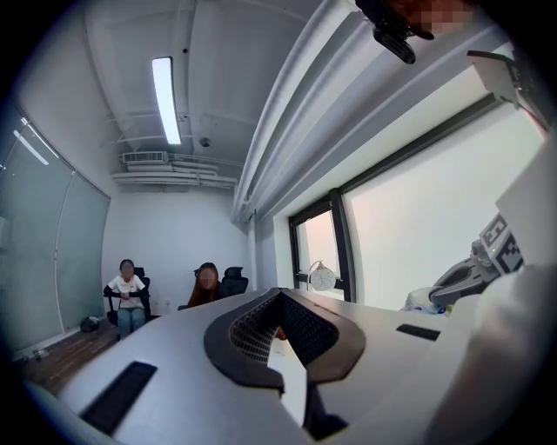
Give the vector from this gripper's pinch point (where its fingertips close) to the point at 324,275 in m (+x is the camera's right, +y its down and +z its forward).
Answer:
(0.218, 0.207, 0.513)

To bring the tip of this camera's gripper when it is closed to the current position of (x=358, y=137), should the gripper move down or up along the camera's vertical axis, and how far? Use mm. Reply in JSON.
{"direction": "up", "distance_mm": 604}

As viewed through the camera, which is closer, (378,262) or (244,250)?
(378,262)

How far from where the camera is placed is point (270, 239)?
201.1 centimetres

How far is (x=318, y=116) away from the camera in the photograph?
0.657 metres

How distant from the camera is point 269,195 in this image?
5.762 feet

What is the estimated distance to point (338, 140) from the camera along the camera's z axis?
83.1cm

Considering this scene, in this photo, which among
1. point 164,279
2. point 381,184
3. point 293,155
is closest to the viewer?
point 381,184

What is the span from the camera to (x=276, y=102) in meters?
0.564

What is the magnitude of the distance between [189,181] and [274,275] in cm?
231.5

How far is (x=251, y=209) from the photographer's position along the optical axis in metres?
2.046

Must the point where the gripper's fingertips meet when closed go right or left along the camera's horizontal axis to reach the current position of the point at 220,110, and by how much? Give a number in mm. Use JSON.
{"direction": "left", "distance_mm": 868}

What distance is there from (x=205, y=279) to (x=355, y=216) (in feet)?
5.003

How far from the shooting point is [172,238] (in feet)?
6.865

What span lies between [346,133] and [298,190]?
0.705 meters

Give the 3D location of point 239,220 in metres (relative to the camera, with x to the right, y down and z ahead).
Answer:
(-0.824, -0.088, 2.667)

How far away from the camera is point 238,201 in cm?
175.0

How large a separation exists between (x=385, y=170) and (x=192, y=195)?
3115 millimetres

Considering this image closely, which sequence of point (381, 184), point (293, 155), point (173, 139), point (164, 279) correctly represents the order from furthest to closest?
point (164, 279)
point (173, 139)
point (293, 155)
point (381, 184)

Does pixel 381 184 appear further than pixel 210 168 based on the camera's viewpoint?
No

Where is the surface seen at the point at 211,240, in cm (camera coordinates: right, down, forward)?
(-133.4, 31.3, 242.9)

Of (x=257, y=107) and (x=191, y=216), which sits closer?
(x=257, y=107)

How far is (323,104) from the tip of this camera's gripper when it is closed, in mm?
899

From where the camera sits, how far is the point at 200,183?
7.585 feet

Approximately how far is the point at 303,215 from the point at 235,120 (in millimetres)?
1810

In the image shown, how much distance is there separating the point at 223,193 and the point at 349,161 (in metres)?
2.629

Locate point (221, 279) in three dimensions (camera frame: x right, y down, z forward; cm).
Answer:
(-112.8, 107.2, 233.8)
